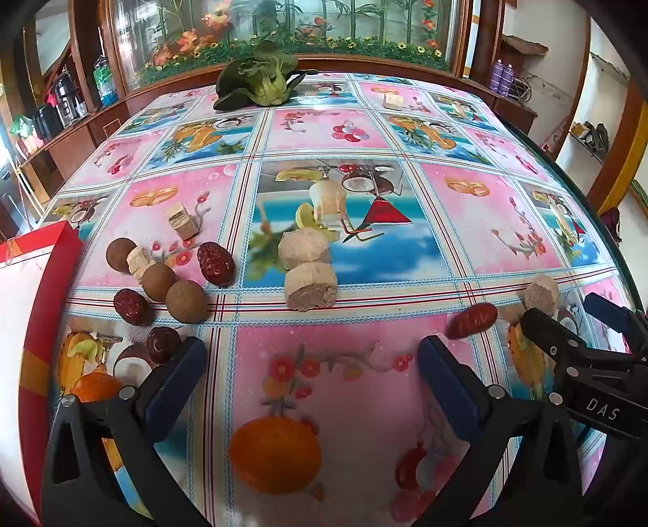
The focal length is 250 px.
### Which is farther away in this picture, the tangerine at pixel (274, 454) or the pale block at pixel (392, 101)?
The pale block, by depth.

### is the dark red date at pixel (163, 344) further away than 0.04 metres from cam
yes

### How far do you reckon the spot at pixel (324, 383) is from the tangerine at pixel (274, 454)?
I'd say 0.041 metres.

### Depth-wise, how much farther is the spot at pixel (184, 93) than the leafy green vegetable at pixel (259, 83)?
By about 0.142 metres.

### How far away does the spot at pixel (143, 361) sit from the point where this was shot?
Looks like 0.104 metres.

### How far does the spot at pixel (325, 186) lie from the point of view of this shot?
Approximately 0.183 metres.

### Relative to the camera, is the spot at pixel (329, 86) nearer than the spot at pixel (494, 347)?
no

